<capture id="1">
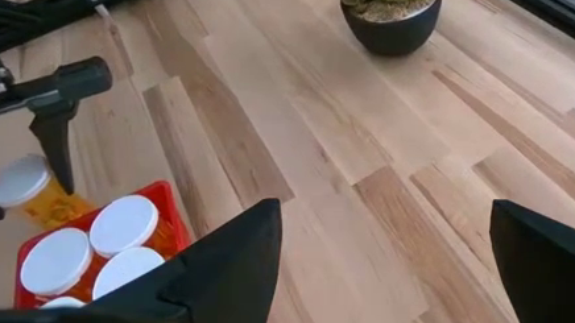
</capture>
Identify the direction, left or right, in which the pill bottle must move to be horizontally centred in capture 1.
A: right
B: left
A
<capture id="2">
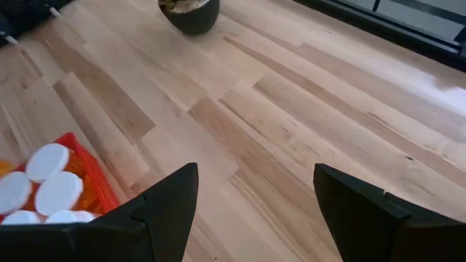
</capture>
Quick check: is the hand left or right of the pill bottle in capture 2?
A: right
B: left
A
